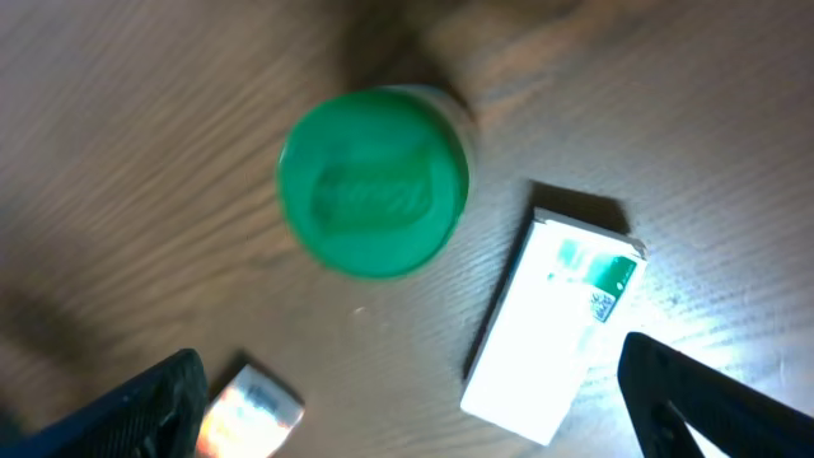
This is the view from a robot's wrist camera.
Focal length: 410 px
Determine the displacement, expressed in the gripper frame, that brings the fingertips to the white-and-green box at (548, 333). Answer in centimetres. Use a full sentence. In the tool frame, the offset from the fingertips to the white-and-green box at (548, 333) is 7.3 cm right, 6.4 cm down and 9.6 cm forward.
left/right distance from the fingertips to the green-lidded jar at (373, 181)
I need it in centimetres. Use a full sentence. The left/right displacement of the green-lidded jar at (373, 181) relative to the tool tip is 1.0 cm left.
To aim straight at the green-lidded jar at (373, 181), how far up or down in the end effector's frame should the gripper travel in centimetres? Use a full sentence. In the wrist camera image, the vertical offset of the green-lidded jar at (373, 181) from the gripper's pointing line is 2.9 cm up.
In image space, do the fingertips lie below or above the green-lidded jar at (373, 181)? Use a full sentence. In the shot, the fingertips are below the green-lidded jar at (373, 181).
